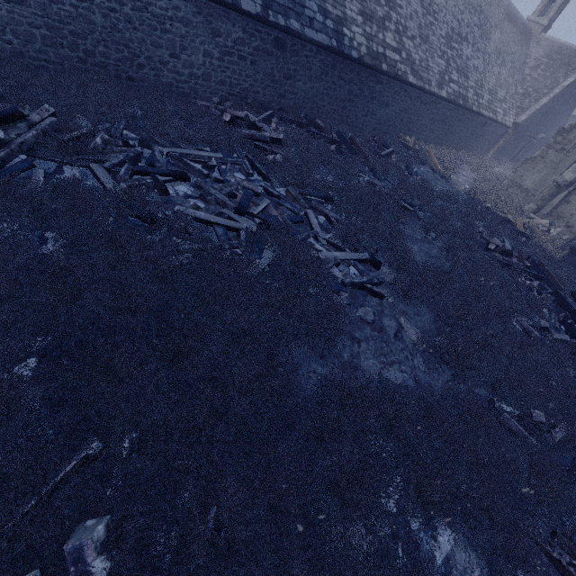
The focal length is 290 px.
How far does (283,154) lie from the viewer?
8500 mm

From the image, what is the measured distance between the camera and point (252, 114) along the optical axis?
10148 mm

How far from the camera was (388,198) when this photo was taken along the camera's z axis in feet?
31.2

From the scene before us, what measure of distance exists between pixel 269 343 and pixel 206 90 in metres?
9.33

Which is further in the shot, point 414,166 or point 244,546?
point 414,166

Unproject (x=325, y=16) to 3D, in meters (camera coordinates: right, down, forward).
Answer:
(1.33, -9.63, 10.22)

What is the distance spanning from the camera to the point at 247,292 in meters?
4.45

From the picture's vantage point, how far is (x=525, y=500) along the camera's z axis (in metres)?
3.89

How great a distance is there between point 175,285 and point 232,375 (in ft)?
5.22

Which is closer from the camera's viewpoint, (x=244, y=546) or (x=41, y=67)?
(x=244, y=546)

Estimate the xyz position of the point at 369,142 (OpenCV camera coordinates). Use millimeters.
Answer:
(3844, -6861, 13594)

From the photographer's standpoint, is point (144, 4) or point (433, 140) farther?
point (433, 140)

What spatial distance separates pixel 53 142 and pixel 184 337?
188 inches

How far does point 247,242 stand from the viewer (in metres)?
5.58

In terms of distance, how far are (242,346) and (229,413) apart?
902 mm

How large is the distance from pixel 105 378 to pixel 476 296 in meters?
7.90

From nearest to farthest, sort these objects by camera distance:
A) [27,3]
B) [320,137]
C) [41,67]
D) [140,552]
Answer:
[140,552]
[27,3]
[41,67]
[320,137]

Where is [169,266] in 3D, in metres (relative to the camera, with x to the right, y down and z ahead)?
(-1.86, -0.33, 4.53)

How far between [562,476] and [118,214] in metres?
8.19

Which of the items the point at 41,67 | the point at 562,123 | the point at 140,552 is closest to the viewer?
the point at 140,552

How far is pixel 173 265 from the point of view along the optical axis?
433 centimetres

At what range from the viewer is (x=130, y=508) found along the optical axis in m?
2.48

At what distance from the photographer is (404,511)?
336 centimetres
